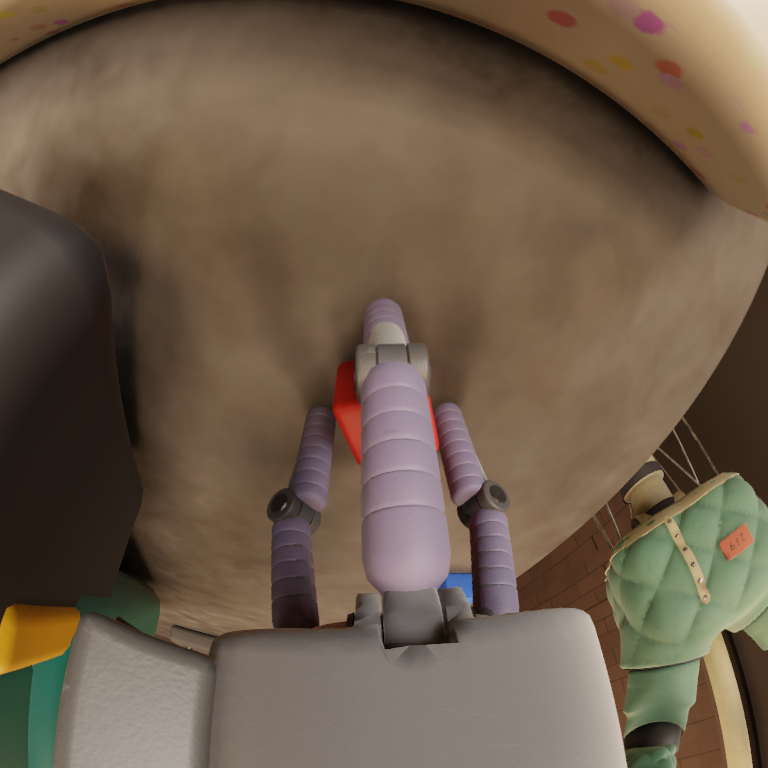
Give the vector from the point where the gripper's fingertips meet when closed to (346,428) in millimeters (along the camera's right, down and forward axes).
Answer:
(-13, 8, -18)

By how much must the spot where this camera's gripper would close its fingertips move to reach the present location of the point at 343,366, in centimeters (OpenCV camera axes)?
(-1.6, -1.4, -0.4)

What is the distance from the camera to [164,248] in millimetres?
98

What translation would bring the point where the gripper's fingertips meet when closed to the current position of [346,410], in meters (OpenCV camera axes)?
(-0.013, 0.001, -0.022)

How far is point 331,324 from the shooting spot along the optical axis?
122 millimetres

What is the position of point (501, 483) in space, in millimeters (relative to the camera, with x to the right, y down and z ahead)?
(72, 61, 188)

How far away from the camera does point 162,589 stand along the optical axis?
346 mm

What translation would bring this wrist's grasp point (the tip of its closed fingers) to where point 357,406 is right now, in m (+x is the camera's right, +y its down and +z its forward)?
(-0.009, 0.000, -0.023)

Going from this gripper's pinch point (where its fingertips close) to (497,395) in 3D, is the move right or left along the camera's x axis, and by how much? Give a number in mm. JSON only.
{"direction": "right", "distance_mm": 52}

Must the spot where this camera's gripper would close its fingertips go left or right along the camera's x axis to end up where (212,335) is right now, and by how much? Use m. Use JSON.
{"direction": "left", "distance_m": 0.070}

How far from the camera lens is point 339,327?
0.12 metres

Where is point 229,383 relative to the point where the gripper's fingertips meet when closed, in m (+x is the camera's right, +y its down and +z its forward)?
(-0.069, -0.008, 0.005)

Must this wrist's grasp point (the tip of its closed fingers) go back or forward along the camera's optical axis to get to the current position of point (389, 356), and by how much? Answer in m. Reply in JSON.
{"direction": "back", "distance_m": 0.061}

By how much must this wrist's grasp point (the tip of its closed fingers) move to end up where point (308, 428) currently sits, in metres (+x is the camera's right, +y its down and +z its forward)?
(-0.032, 0.011, 0.003)

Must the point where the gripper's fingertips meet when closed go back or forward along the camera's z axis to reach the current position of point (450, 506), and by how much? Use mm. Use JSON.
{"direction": "forward", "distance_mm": 69}

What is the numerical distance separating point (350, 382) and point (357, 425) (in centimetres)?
1.6

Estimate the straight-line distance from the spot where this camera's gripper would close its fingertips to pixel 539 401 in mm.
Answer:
78

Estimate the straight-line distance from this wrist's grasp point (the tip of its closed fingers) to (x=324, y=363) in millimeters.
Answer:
29
